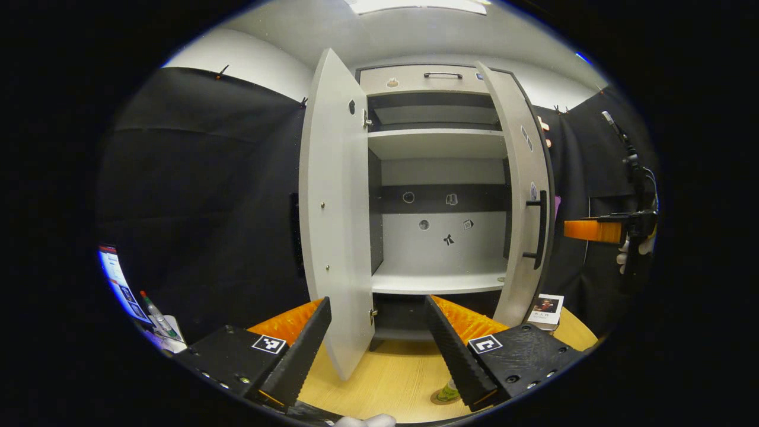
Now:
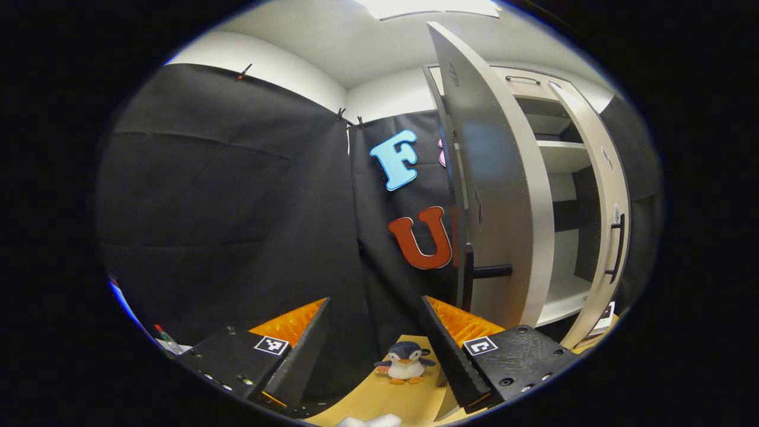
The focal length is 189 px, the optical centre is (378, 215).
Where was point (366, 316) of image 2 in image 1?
hidden
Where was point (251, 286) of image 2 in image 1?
[220, 247]
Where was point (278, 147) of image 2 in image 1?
[246, 134]
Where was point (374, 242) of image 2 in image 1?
hidden
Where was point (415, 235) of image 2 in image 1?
hidden
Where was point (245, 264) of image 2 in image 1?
[216, 229]
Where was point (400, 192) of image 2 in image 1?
hidden
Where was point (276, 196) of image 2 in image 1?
[242, 174]
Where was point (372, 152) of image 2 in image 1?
hidden
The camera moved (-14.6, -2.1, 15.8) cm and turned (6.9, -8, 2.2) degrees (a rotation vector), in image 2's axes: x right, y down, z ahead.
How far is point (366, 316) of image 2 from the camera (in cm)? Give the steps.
Match in image 1: hidden, so can't triangulate
Estimated depth ≈ 95.7 cm
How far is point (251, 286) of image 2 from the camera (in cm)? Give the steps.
Match in image 1: (220, 247)
Lens distortion: too large to triangulate
Estimated depth ≈ 50.4 cm
